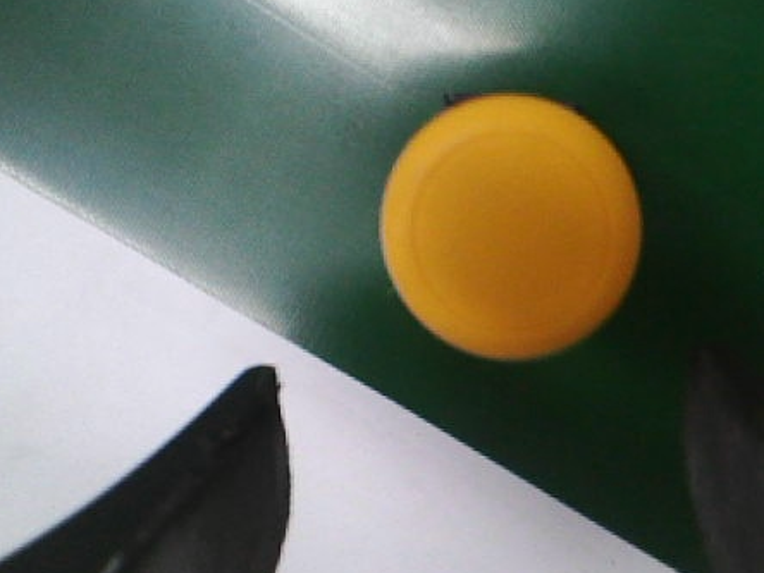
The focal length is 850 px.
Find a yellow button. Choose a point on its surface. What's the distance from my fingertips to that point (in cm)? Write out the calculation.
Where the fingertips would meet: pixel (498, 424), depth ~ 11.7 cm
Yellow button: pixel (510, 227), depth ~ 13.5 cm
Forward = object depth - fingertip depth = 13.5 - 11.7 = 1.8 cm
Right of the fingertips ~ 0.2 cm
Down from the fingertips ~ -2.6 cm
Straight-line distance = sqrt(forward**2 + right**2 + down**2) = sqrt(1.8**2 + 0.2**2 + (-2.6)**2) = 3.2 cm
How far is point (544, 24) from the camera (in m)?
0.19
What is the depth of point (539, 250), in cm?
13.5
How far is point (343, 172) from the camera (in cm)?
19.5
